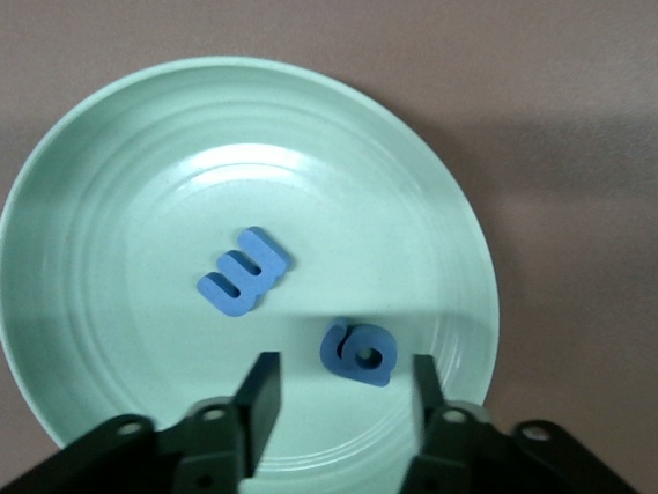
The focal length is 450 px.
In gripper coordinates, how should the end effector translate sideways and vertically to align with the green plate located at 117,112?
Left: 86 mm, up: 103 mm.
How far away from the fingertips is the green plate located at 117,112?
135 mm.
